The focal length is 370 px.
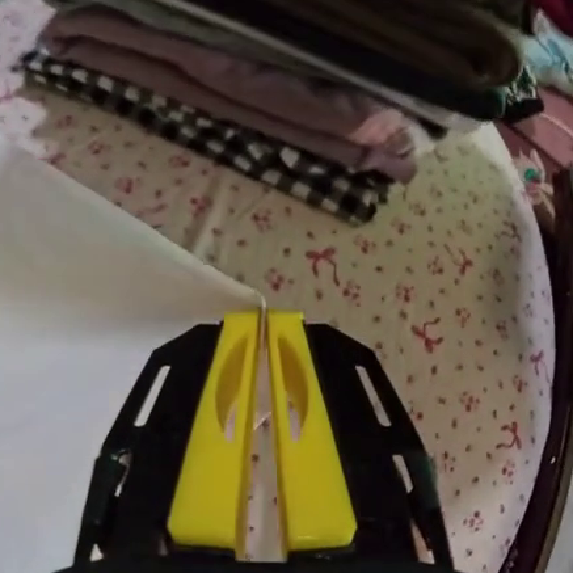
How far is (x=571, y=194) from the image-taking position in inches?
14.00

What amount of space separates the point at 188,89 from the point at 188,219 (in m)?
0.090

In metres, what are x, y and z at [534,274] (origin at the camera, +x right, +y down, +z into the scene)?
(0.237, -0.015, 0.309)

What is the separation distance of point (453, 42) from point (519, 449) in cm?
27.1

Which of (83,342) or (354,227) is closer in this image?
(83,342)

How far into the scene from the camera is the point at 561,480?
0.208 m

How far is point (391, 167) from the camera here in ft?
0.778

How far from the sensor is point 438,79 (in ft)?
0.580

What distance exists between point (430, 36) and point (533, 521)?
32.3 centimetres

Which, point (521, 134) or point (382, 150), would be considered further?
point (521, 134)

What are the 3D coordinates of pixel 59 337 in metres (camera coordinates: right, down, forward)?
(-0.127, 0.027, 0.180)

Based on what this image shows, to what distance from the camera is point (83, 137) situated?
23.7 cm

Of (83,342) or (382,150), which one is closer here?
(83,342)

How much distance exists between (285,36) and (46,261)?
196 mm

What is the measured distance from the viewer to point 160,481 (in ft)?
0.204

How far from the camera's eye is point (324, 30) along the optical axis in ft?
0.562

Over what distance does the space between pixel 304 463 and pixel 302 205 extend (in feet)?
0.701

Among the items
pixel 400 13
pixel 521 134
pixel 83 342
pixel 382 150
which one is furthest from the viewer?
pixel 521 134

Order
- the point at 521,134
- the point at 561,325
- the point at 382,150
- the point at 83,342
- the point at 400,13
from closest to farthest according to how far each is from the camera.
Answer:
the point at 400,13, the point at 83,342, the point at 382,150, the point at 561,325, the point at 521,134

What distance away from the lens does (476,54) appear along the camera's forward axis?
0.152 metres

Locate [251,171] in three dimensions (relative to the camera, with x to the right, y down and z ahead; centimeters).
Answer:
(-2.5, -8.3, 25.5)

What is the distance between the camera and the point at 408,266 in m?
0.264

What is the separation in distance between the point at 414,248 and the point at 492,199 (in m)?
0.136
